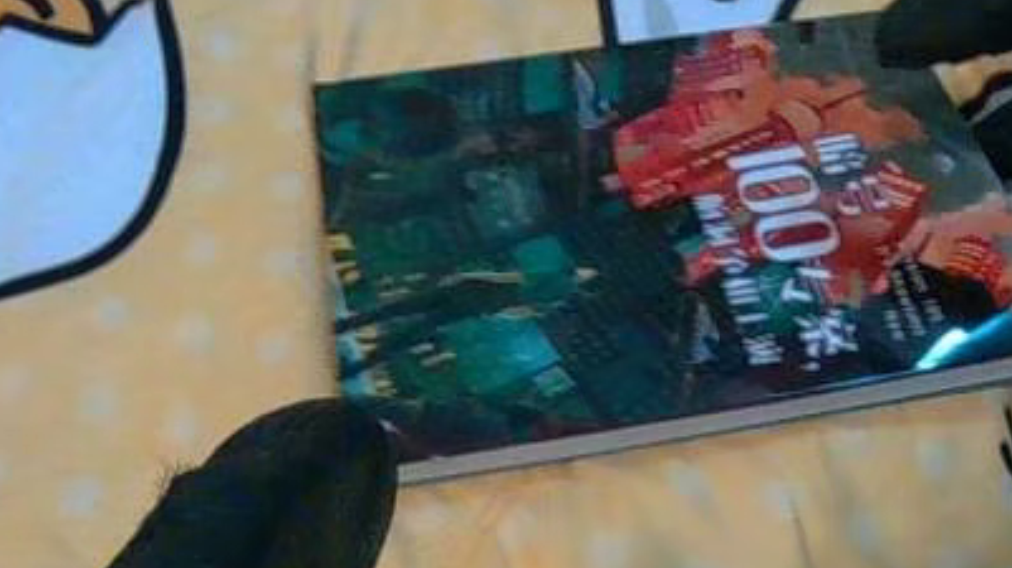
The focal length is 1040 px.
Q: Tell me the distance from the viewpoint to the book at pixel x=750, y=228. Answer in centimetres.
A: 30.5 centimetres
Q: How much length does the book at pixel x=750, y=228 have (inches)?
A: 7.9 inches
